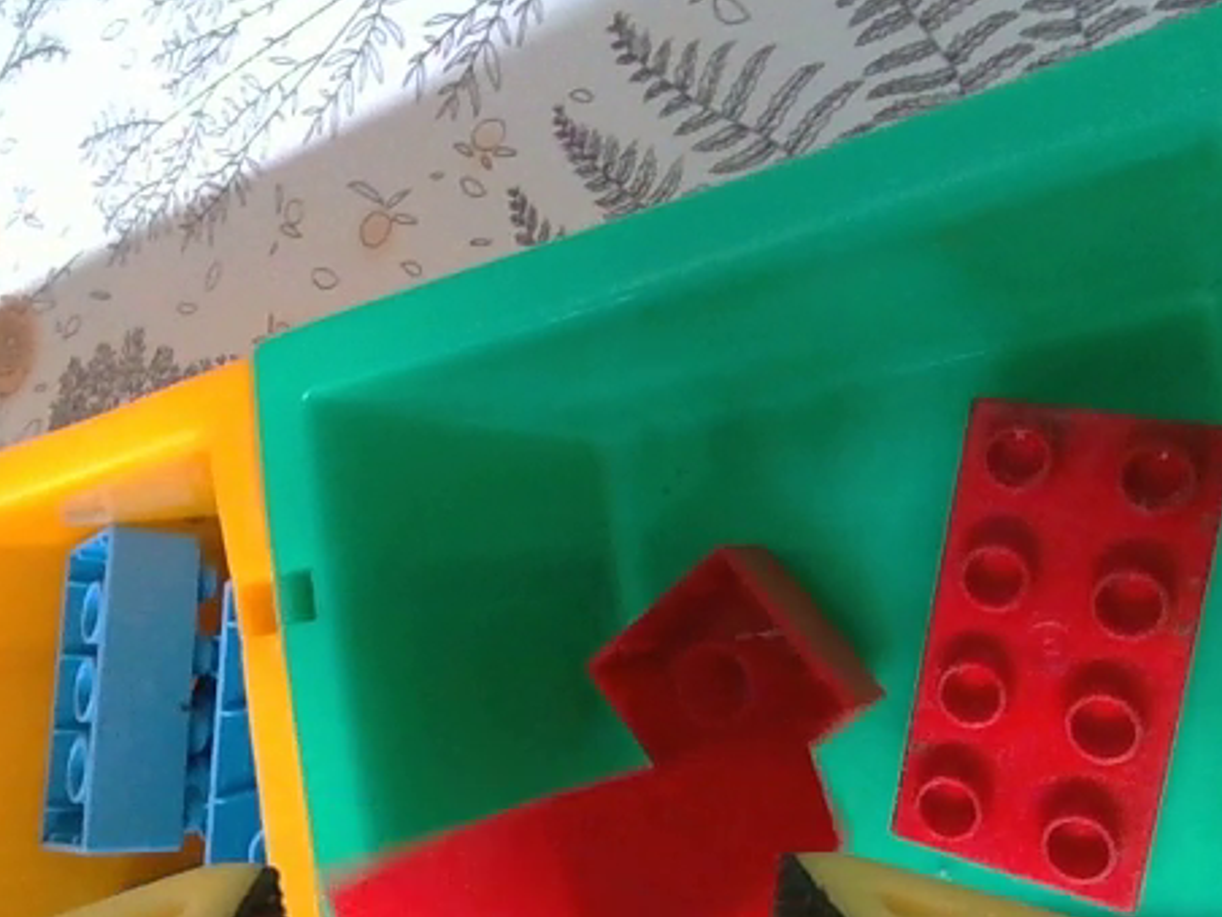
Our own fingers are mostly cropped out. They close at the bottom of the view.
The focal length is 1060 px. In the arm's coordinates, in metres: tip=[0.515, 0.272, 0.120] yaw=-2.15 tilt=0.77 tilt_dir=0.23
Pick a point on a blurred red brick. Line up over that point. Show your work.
Blurred red brick: at (590, 912)
Spot straight below the gripper: (583, 882)
Offset right in the image ≈ 0.001 m
Offset up in the image ≈ -0.002 m
Image right, in the arm's axes = (cos(yaw), sin(yaw)) = (cos(-2.15), sin(-2.15)) = (-0.547, -0.837)
Image up, in the arm's axes = (-sin(yaw), cos(yaw)) = (0.837, -0.547)
Move = offset right · image right + offset up · image up = 0.001 · (-0.547, -0.837) + (-0.002) · (0.837, -0.547) = (-0.002, 0.000) m
Goal = tip + move = (0.515, 0.272) + (-0.002, 0.000) = (0.513, 0.272) m
Length of the move = √((-0.002)² + 0.000²) = 0.002 m
Lined up before moving (within 0.02 m)? 0.002 < 0.02, so yes
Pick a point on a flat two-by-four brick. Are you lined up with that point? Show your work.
Flat two-by-four brick: at (1063, 642)
Spot straight below the gripper: (583, 882)
Offset right in the image ≈ 0.034 m
Offset up in the image ≈ 0.020 m
Image right, in the arm's axes = (cos(yaw), sin(yaw)) = (cos(-2.15), sin(-2.15)) = (-0.547, -0.837)
Image up, in the arm's axes = (-sin(yaw), cos(yaw)) = (0.837, -0.547)
Move = offset right · image right + offset up · image up = 0.034 · (-0.547, -0.837) + 0.020 · (0.837, -0.547) = (-0.002, -0.039) m
Goal = tip + move = (0.515, 0.272) + (-0.002, -0.039) = (0.513, 0.233) m
Length of the move = √((-0.002)² + (-0.039)²) = 0.039 m
Lined up (within 0.02 m)? 0.039 ≥ 0.02, so no
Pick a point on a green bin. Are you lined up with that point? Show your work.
Green bin: at (455, 507)
Spot straight below the gripper: (583, 882)
Offset right in the image ≈ -0.042 m
Offset up in the image ≈ 0.040 m
Image right, in the arm's axes = (cos(yaw), sin(yaw)) = (cos(-2.15), sin(-2.15)) = (-0.547, -0.837)
Image up, in the arm's axes = (-sin(yaw), cos(yaw)) = (0.837, -0.547)
Move = offset right · image right + offset up · image up = -0.042 · (-0.547, -0.837) + 0.040 · (0.837, -0.547) = (0.056, 0.013) m
Goal = tip + move = (0.515, 0.272) + (0.056, 0.013) = (0.571, 0.285) m
Length of the move = √(0.056² + 0.013²) = 0.057 m
Lined up (within 0.02 m)? 0.057 ≥ 0.02, so no
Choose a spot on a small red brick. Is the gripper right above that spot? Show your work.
Small red brick: at (739, 669)
Spot straight below the gripper: (583, 882)
Offset right in the image ≈ -0.012 m, ignoring height (the point only appears right of the landing spot because of the viewpoint)
Offset up in the image ≈ 0.015 m
Image right, in the arm's axes = (cos(yaw), sin(yaw)) = (cos(-2.15), sin(-2.15)) = (-0.547, -0.837)
Image up, in the arm's axes = (-sin(yaw), cos(yaw)) = (0.837, -0.547)
Move = offset right · image right + offset up · image up = -0.012 · (-0.547, -0.837) + 0.015 · (0.837, -0.547) = (0.019, 0.002) m
Goal = tip + move = (0.515, 0.272) + (0.019, 0.002) = (0.534, 0.274) m
Length of the move = √(0.019² + 0.002²) = 0.019 m
Lined up (within 0.02 m)? 0.019 < 0.02, so yes
